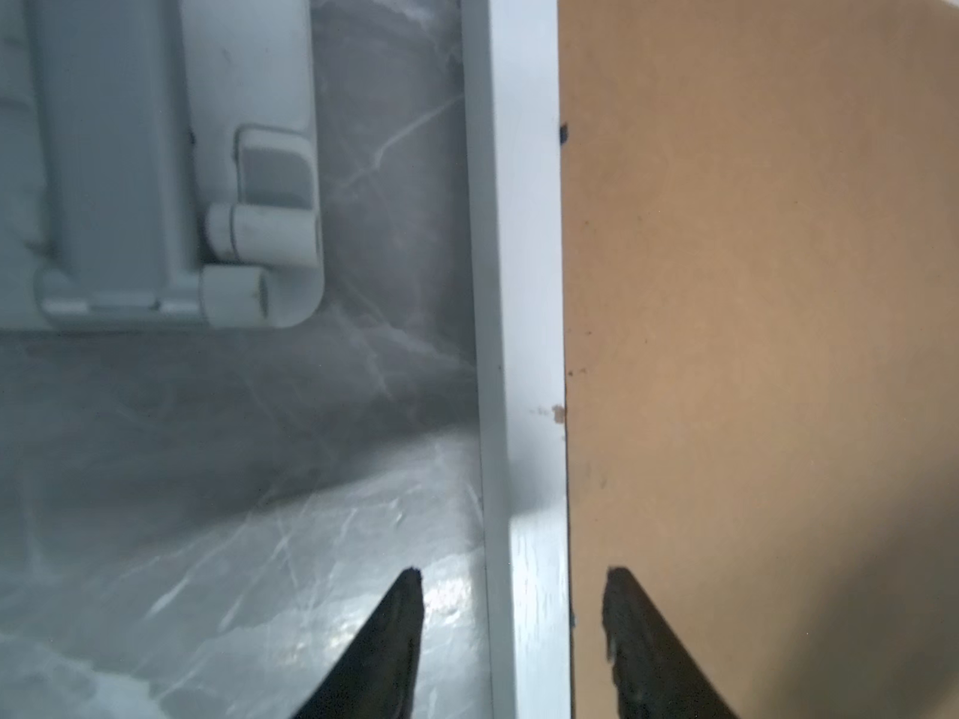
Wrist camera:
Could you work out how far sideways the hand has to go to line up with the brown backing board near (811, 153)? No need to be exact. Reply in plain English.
Approximately 12 cm to the right.
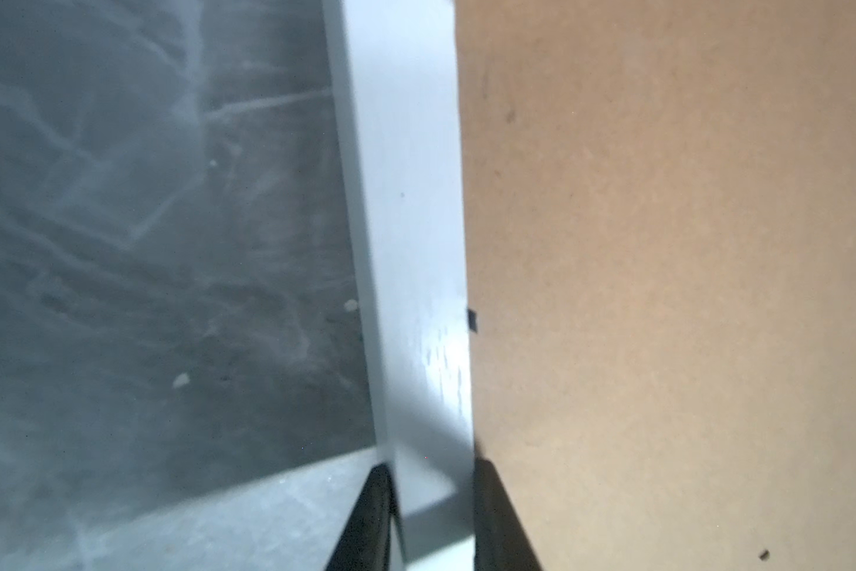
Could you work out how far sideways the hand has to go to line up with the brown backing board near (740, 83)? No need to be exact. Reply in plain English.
Approximately 7 cm to the right.
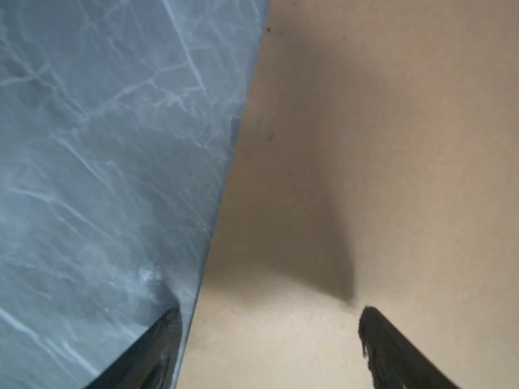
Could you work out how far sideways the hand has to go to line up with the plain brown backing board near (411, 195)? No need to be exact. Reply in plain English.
Approximately 6 cm to the right.
